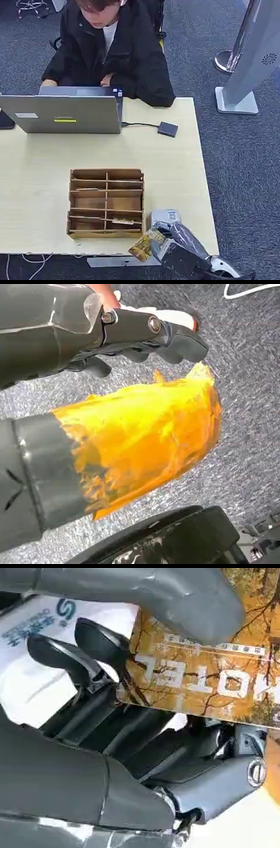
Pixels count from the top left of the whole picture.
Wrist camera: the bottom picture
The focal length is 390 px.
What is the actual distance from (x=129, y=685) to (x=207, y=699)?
0.026 metres

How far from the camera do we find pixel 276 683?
0.112m

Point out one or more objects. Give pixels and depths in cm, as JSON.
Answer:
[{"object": "glossy amber hotel card", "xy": [273, 625], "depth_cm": 11.2}]

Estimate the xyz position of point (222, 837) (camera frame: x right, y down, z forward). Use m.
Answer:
(0.077, 0.121, 0.360)

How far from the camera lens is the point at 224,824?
355 millimetres

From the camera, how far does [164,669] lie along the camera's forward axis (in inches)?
4.85

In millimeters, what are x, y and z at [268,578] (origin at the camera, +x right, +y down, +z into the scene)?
(39, -41, 114)

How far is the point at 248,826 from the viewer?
1.201 ft

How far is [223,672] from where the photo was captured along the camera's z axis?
0.117 m

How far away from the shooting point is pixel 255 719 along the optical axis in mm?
114

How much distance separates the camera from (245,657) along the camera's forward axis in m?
0.115

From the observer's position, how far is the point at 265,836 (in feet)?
1.245

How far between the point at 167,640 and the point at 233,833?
28.9cm
